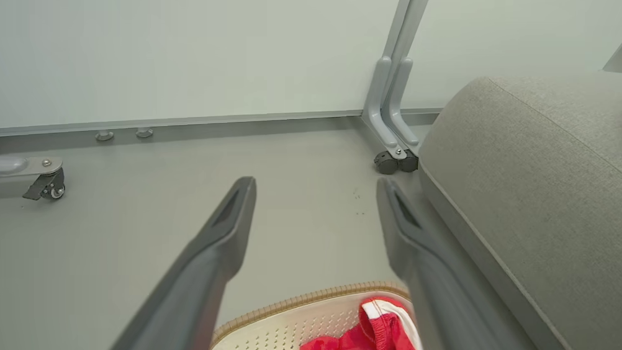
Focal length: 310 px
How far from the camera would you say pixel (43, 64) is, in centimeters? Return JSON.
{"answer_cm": 52.6}
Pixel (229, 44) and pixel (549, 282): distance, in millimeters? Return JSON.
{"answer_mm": 685}
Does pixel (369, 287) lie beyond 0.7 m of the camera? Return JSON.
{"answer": false}
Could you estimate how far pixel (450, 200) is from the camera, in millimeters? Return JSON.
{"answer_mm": 585}
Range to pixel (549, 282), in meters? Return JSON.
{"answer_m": 0.423}
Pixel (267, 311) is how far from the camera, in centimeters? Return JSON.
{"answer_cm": 33.8}
